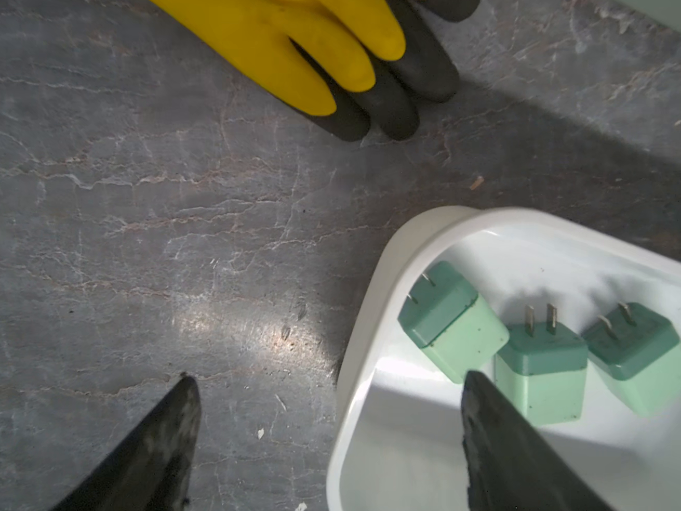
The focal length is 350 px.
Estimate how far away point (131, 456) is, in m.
0.069
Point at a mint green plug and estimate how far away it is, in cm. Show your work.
Pixel: (448, 319)
Edges: (421, 349), (479, 294)
Apparent size = √((479 − 421)² + (349 − 294)²) = 80 px
Real size ≈ 3.9 cm
Distance from the camera = focal length × real size / apparent size = 350 × 3.9 / 80 = 17.1 cm
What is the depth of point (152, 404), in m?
0.203
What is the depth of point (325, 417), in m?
0.213
